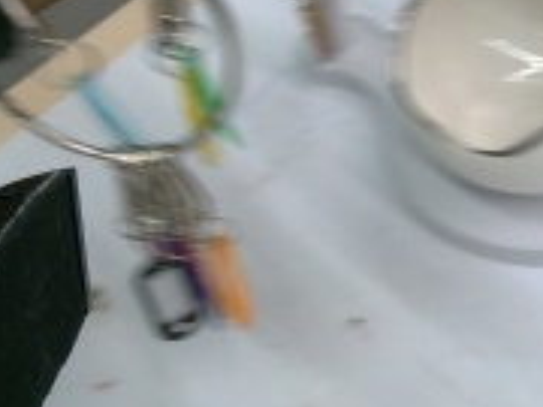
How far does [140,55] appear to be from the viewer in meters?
0.520

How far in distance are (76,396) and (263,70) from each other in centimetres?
25.0

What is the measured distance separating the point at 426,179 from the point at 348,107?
0.298 feet

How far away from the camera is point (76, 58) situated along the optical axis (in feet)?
1.870

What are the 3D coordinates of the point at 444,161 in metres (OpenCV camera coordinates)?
(0.085, -0.021, 0.318)

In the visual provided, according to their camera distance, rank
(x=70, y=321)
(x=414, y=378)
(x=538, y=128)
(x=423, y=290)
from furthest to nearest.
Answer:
(x=538, y=128)
(x=423, y=290)
(x=414, y=378)
(x=70, y=321)

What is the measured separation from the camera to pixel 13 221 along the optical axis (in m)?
0.081

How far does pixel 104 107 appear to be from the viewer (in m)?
0.491

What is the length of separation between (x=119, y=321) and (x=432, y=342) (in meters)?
0.172

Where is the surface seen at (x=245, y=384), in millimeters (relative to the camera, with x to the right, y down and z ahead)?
(-12, 90, 331)

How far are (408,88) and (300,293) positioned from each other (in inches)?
4.80

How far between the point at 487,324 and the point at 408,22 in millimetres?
156

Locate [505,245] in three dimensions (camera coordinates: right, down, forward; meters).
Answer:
(0.116, 0.021, 0.324)

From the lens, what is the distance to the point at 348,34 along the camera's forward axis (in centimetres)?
43.4

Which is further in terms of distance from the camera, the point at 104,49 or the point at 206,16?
the point at 104,49

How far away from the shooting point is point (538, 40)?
356 millimetres

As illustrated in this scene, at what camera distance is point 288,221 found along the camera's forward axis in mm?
384

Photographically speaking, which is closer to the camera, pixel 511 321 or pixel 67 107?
pixel 511 321

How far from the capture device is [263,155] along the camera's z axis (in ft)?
1.379

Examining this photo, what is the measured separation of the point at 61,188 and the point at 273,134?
1.118 feet

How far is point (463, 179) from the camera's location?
1.155 feet

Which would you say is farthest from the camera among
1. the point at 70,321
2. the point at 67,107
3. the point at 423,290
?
the point at 67,107

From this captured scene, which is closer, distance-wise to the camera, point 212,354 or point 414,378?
point 414,378
